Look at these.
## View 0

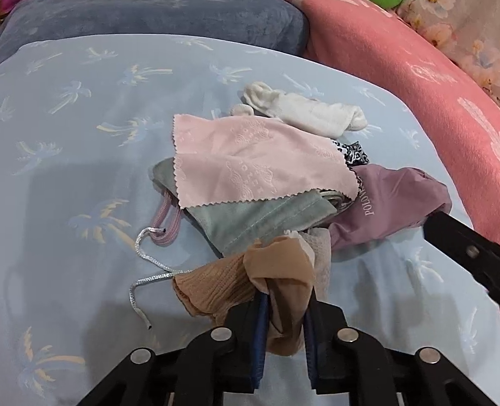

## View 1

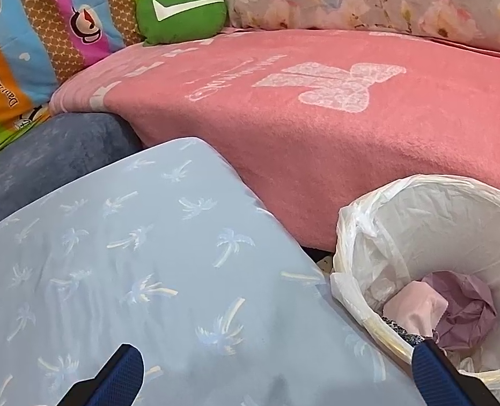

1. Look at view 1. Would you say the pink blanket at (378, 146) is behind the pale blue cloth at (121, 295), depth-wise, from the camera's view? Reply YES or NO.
YES
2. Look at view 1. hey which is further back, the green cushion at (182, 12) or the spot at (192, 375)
The green cushion at (182, 12)
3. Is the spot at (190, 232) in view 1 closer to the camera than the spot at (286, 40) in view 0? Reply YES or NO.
YES
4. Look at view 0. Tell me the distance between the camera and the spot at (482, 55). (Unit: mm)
601 mm
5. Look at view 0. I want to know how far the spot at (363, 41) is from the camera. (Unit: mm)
442 mm
